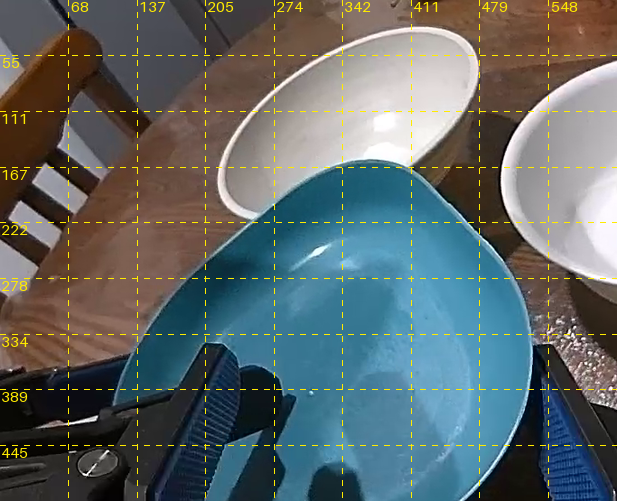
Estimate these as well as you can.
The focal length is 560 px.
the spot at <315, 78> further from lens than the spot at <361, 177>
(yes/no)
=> Yes.
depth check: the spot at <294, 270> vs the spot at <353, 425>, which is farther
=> The spot at <294, 270>.
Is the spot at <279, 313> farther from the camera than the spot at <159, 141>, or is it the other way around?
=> The spot at <159, 141>.
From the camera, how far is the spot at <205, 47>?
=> About 1.217 metres.
